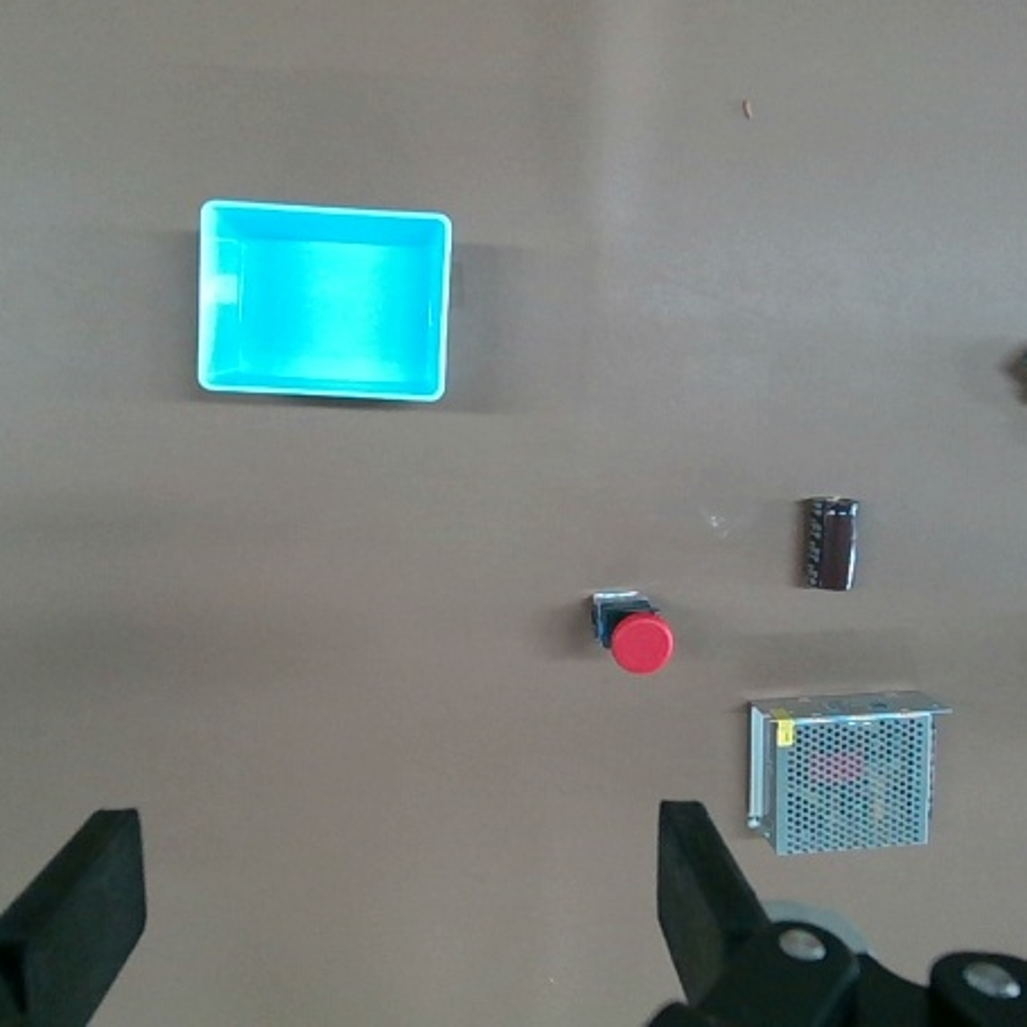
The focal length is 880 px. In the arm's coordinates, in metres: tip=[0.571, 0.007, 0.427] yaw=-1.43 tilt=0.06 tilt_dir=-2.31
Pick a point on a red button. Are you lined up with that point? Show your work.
Red button: at (642, 642)
Spot straight below the gripper: (422, 501)
Gap right in the picture ≈ 0.133 m
Gap up in the picture ≈ -0.079 m
Picture right, in the arm's axes = (cos(yaw), sin(yaw)) = (cos(-1.43), sin(-1.43)) = (0.140, -0.990)
Picture up, in the arm's axes = (-sin(yaw), cos(yaw)) = (0.990, 0.140)
Move = gap right · picture right + gap up · picture up = 0.133 · (0.140, -0.990) + (-0.079) · (0.990, 0.140) = (-0.060, -0.143) m
Target = tip + move = (0.571, 0.007) + (-0.060, -0.143) = (0.511, -0.136) m
Distance to move = √((-0.060)² + (-0.143)²) = 0.155 m
Lined up (within 0.02 m)? 0.155 ≥ 0.02, so no
